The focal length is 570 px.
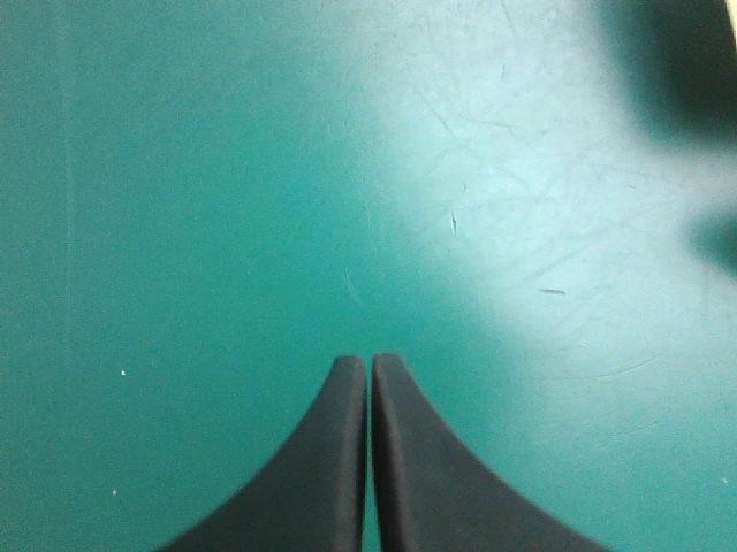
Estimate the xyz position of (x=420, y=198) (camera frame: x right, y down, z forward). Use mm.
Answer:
(25, -21, 245)

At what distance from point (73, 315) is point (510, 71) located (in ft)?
0.740

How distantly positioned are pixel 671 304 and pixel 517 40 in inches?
4.92

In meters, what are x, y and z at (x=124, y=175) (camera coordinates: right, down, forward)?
(-0.111, -0.034, 0.266)

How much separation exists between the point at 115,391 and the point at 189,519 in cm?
6.6

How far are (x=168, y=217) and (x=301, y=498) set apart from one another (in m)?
0.215

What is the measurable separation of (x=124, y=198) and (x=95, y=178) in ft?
0.058

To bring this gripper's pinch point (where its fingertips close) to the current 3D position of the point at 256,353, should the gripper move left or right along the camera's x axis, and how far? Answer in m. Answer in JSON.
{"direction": "left", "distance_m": 0.049}

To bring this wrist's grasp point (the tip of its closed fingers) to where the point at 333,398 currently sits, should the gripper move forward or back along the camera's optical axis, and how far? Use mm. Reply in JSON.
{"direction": "back", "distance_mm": 24}

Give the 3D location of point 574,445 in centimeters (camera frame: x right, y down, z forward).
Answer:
(8.5, 8.0, 23.2)

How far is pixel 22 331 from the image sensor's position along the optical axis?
0.272 metres

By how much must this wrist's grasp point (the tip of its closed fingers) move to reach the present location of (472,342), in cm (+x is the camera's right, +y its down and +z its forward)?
(4.4, 0.8, 11.9)

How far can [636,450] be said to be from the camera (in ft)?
0.749

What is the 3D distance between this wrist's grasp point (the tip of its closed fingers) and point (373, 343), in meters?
0.126

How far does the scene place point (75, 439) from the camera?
0.265 meters

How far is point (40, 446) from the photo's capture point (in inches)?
10.53

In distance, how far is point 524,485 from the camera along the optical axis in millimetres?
234

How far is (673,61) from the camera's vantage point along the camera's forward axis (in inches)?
9.12

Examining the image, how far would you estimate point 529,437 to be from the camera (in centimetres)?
23.4

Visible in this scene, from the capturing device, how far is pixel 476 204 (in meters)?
0.242

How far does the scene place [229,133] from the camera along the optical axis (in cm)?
25.9

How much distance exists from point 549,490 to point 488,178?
130 mm
